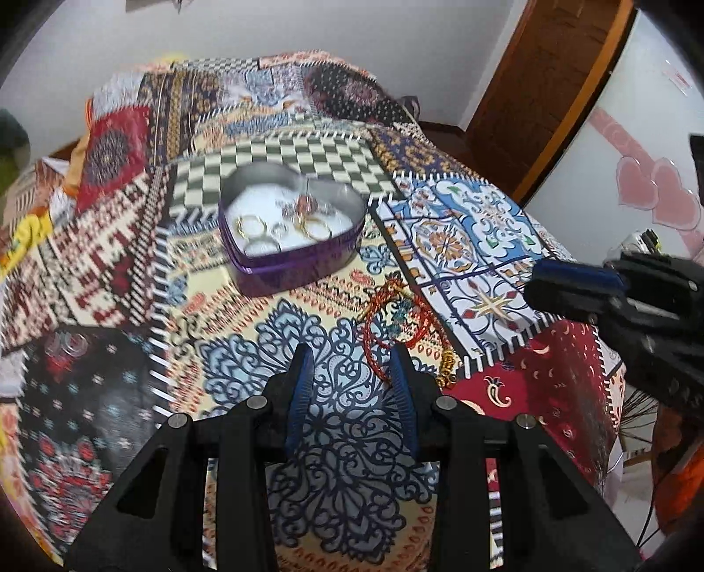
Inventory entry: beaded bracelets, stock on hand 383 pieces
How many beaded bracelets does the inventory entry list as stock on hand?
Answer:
383 pieces
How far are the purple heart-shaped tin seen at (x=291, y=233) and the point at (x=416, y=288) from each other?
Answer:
3.6 inches
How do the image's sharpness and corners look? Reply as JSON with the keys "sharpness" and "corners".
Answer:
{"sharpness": "slightly soft", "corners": "darkened"}
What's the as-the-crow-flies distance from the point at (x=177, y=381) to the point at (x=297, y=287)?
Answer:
3.6 inches
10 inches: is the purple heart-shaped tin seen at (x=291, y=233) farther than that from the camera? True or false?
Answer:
false
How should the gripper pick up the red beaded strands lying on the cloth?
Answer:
Pinch the strands gently and lift them slowly so they don't snag or break.
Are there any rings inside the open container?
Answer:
Yes, there are several rings inside it.
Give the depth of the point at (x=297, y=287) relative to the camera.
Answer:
6.4 inches
